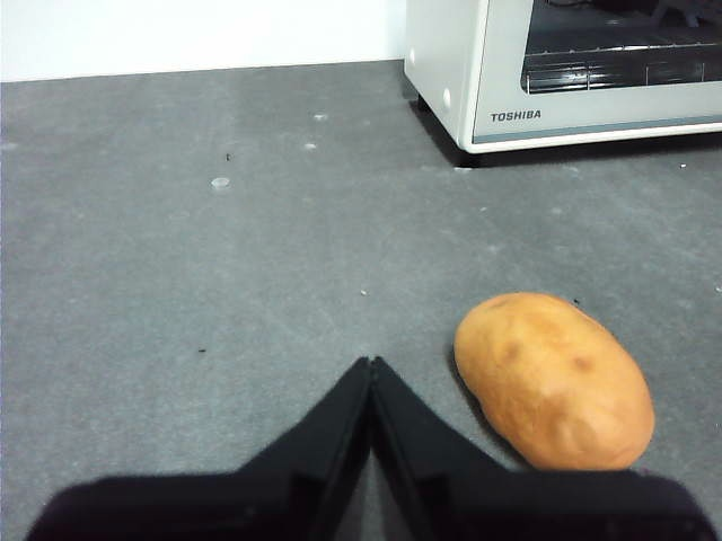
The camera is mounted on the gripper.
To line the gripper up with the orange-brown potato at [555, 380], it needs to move 7.0cm to the right.
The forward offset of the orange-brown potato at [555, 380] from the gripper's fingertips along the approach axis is 6.3cm.
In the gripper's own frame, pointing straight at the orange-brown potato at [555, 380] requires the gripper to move down.
